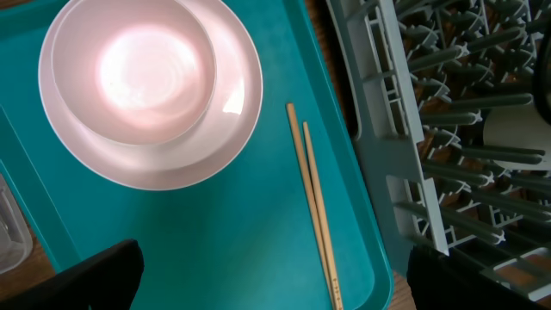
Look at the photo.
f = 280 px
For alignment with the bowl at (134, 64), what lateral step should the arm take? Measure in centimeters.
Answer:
Probably 12.7 cm to the left.
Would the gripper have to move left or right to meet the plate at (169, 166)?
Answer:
The answer is left.
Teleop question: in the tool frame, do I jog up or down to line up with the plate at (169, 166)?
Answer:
It's down in the gripper's frame.
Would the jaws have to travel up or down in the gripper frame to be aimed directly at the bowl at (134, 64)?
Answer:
Move the gripper up.
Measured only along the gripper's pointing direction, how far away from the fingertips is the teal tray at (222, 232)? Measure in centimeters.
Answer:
15.2 cm more.
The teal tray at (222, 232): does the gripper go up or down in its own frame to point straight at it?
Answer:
Move the gripper down.
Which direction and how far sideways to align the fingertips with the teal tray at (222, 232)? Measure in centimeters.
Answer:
That's 5.5 cm to the left.
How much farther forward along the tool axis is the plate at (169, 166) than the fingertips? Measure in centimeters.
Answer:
It's 16.3 cm.
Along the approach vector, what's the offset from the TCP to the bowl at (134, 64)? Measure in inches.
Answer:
Roughly 7.5 in ahead of the tips.
